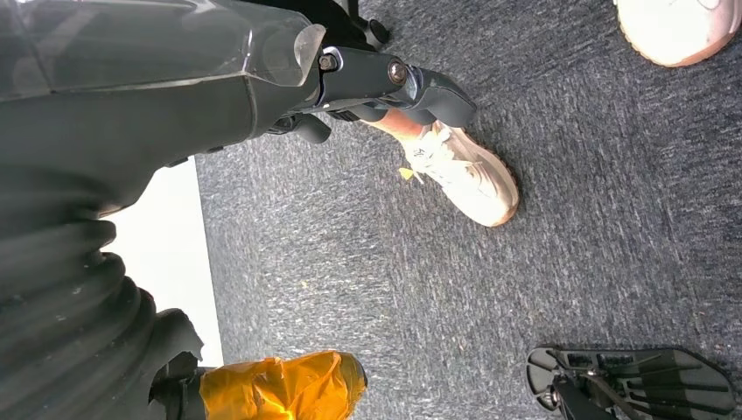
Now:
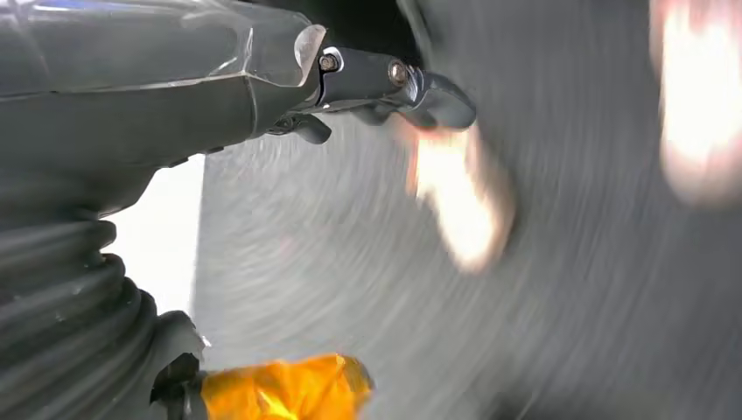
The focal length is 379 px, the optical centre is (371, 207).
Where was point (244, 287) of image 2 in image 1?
[289, 330]
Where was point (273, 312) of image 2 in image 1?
[325, 342]
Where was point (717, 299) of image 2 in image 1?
out of view
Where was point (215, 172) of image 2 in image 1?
[223, 234]
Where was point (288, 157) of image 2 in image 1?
[284, 192]
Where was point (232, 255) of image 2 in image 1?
[267, 304]
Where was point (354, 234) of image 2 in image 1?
[373, 236]
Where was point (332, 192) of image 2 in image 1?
[337, 206]
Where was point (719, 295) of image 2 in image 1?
out of view
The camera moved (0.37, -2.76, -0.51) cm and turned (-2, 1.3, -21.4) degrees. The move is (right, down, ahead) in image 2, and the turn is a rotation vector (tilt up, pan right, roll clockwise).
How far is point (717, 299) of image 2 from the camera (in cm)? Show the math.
Same point in image 1: out of view, so can't triangulate
Depth by eye ≈ 42.2 cm
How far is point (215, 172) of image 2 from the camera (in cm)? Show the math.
Same point in image 1: (223, 234)
Lens distortion: small
Corrected for the turn = (223, 234) rotated by (2, -1.3, 21.4) degrees = (216, 163)
Disparity in y = 163 - 172 = -9 px, too small to triangulate
Depth by eye ≈ 115.0 cm
